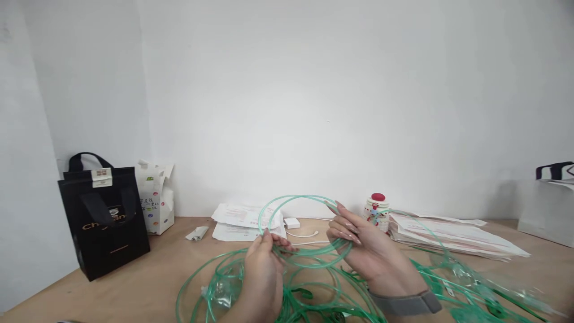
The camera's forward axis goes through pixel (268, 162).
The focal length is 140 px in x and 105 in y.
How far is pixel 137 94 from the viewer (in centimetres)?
53.9

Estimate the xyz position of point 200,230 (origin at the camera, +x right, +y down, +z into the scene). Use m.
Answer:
(-0.242, 0.320, 0.501)

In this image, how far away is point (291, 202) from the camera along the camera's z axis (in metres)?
0.676

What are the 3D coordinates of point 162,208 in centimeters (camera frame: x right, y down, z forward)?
(-36.6, 21.2, 48.8)

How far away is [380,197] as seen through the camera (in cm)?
50.8

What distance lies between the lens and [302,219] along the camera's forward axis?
572mm

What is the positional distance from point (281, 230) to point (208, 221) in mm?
313

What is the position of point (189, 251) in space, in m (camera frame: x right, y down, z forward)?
(-0.231, 0.347, 0.413)

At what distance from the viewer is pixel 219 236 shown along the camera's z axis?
1.535ft

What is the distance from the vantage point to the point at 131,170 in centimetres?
37.1

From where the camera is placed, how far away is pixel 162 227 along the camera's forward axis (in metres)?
0.488

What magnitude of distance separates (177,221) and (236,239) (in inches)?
11.10

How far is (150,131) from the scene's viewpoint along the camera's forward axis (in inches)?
22.76

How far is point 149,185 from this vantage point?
481 mm
